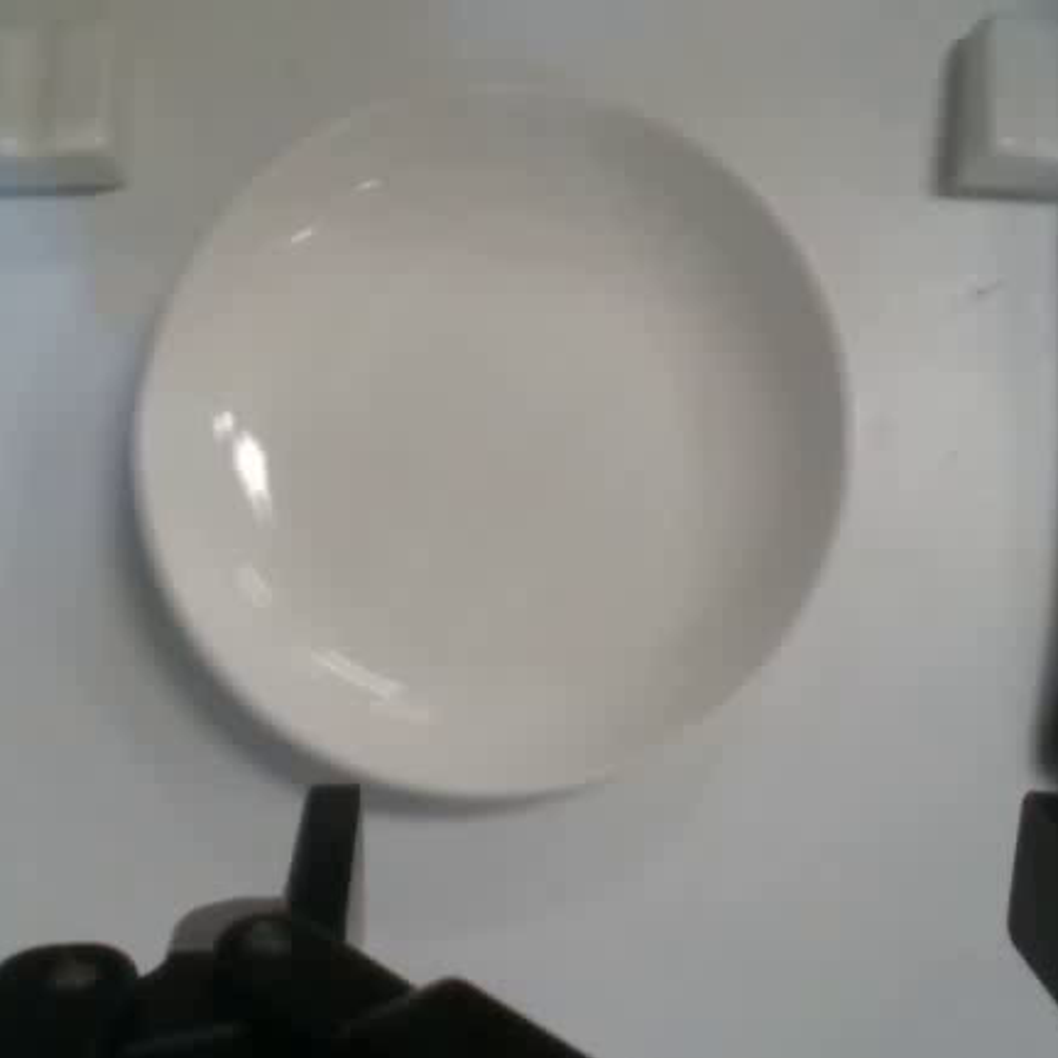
breadth of the white plate ... 7 in.
the white plate distance to camera ... 15 in.
